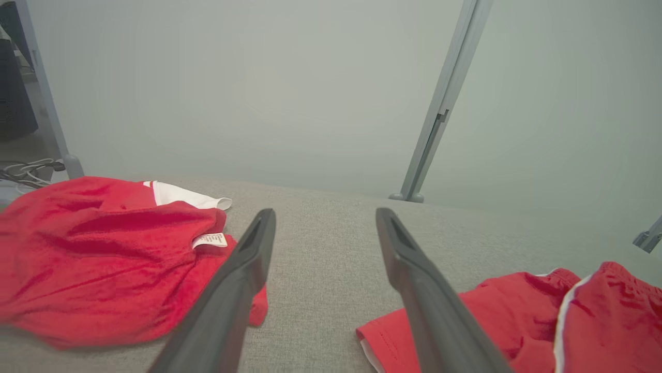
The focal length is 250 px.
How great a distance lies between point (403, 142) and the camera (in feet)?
2.336

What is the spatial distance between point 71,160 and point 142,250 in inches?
30.19

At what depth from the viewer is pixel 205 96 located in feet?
2.068

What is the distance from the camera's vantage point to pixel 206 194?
1.289 ft

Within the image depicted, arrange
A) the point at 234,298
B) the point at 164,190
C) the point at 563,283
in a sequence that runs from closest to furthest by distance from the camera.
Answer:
the point at 234,298
the point at 563,283
the point at 164,190

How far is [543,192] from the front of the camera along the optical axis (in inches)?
31.97

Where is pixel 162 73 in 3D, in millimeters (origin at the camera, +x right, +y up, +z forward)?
(-398, 261, 601)

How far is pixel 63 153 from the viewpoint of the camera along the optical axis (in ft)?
2.218

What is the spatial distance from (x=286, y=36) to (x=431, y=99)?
1.279ft

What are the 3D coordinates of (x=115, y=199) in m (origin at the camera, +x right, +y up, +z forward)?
(-0.217, -0.017, 0.255)

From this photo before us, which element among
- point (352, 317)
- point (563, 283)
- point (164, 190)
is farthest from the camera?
point (164, 190)

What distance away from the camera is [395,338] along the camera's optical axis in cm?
20.4

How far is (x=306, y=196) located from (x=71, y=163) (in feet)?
2.444

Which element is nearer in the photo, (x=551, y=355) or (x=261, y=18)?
(x=551, y=355)

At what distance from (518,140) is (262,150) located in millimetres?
732

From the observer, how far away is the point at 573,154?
2.440 ft

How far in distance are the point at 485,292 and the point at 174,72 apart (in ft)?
2.401

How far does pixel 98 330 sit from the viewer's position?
17.0 centimetres

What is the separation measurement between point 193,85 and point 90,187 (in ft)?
1.412

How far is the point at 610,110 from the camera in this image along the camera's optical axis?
0.676 metres

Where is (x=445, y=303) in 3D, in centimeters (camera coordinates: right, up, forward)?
(2.9, -3.0, 6.4)

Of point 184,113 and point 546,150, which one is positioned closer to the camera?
point 184,113

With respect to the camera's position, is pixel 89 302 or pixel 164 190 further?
pixel 164 190
